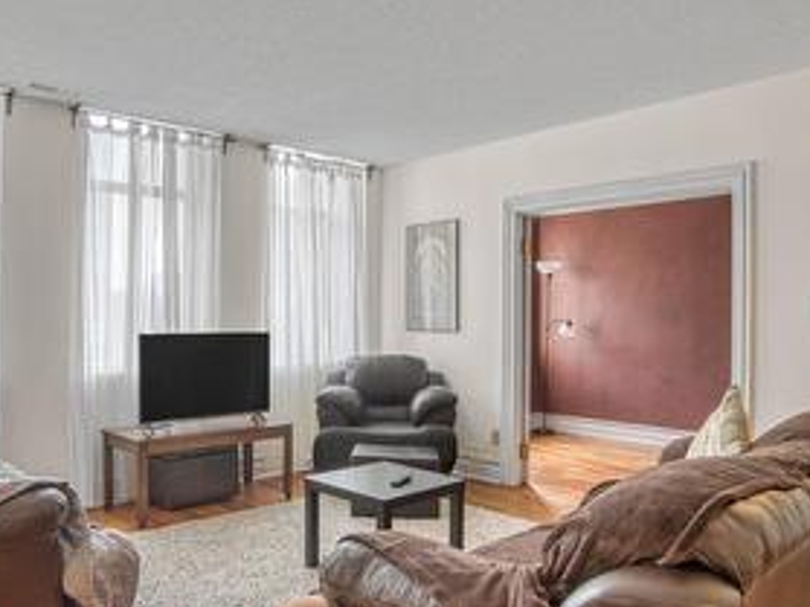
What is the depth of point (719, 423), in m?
2.391
